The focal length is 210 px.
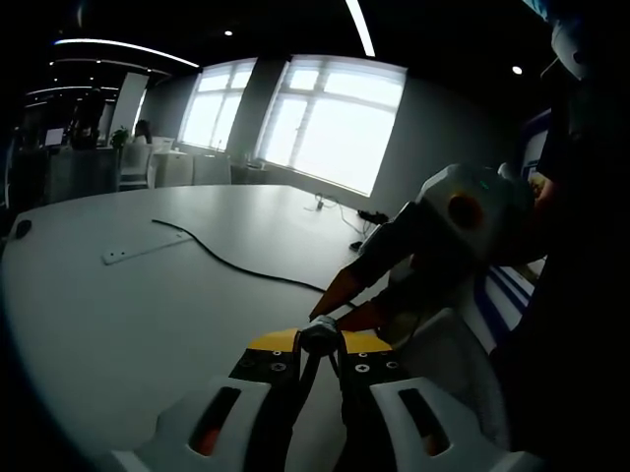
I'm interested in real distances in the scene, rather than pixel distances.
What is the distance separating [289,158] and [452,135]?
6.873 feet

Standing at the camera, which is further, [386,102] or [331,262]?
[386,102]

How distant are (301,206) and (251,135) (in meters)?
2.17

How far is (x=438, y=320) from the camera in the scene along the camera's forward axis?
308 mm

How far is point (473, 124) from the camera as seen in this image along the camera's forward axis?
160.6cm

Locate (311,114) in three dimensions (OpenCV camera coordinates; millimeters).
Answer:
(-103, -1661, 2449)

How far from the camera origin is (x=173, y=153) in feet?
8.72

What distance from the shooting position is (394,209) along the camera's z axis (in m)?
2.21

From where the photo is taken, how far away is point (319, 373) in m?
0.29

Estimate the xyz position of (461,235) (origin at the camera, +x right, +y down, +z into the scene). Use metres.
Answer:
(0.104, -0.002, 0.128)

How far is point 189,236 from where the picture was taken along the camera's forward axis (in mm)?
556

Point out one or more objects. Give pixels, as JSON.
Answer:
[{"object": "white cable gland", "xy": [320, 337]}]

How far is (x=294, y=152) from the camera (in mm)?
2643

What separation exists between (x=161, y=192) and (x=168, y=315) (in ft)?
2.78

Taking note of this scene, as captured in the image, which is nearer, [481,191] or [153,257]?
[481,191]

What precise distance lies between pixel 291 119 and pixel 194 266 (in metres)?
2.76

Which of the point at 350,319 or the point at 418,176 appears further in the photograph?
the point at 418,176

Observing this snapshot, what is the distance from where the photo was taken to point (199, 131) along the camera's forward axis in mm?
3359
